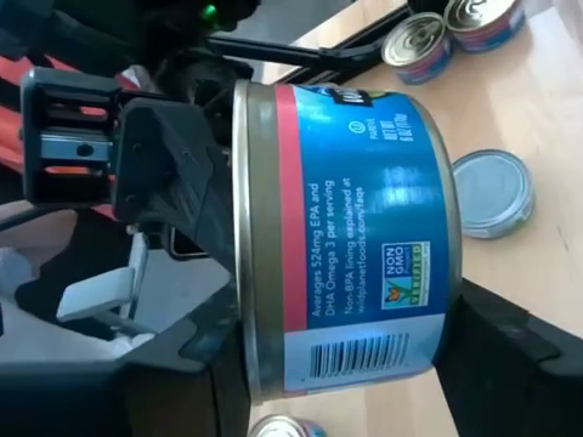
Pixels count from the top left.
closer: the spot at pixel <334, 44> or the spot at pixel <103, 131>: spot at pixel <103, 131>
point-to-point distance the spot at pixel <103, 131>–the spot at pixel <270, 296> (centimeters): 12
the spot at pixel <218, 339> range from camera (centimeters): 7
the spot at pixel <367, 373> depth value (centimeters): 8
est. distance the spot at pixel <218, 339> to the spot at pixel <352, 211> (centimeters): 3
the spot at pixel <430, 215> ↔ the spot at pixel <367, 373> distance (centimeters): 4
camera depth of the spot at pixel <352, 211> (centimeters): 7
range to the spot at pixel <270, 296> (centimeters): 7
